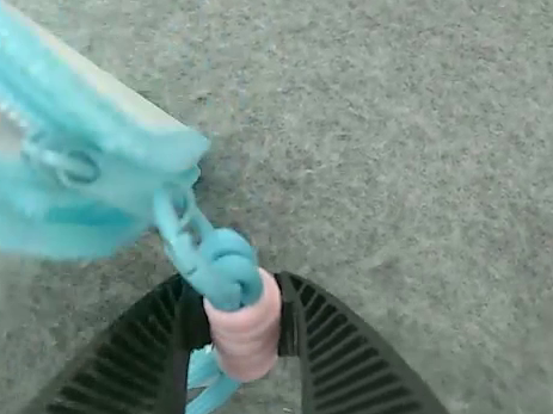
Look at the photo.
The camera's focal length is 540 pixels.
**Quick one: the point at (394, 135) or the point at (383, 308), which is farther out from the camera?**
the point at (394, 135)

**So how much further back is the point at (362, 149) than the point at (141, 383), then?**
19cm

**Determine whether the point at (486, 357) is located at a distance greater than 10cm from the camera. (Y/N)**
Y

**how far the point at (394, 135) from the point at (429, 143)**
2cm

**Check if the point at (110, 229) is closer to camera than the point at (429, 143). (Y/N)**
Y

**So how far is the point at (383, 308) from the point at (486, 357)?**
5cm

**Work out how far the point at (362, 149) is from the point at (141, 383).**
21cm

